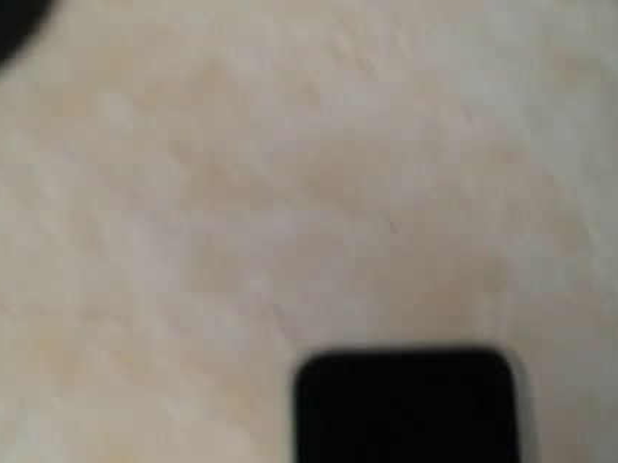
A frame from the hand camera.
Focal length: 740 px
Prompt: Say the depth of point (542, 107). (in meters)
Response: 0.270

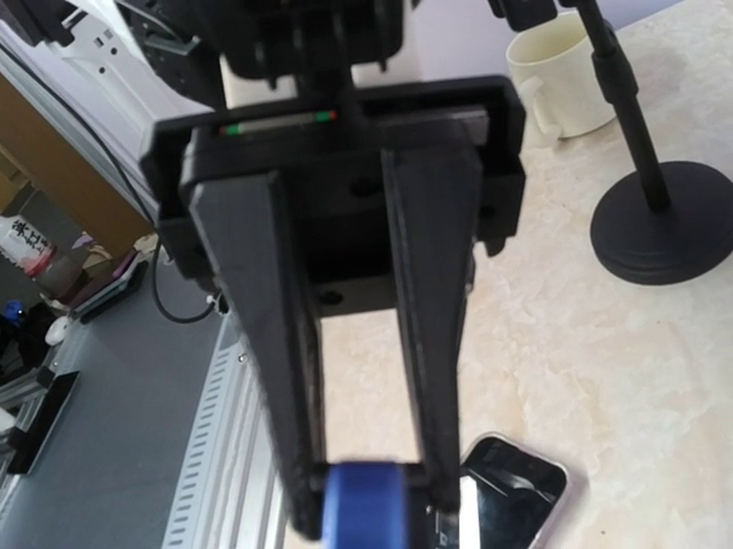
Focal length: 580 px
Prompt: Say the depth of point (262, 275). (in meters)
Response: 0.124

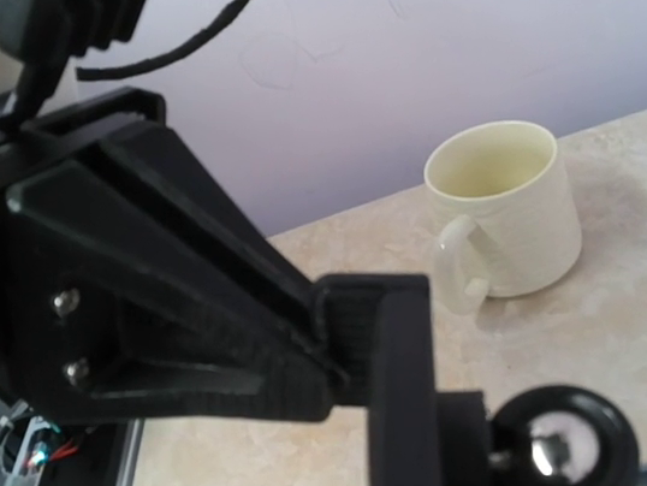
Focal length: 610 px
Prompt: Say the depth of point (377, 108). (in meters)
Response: 0.560

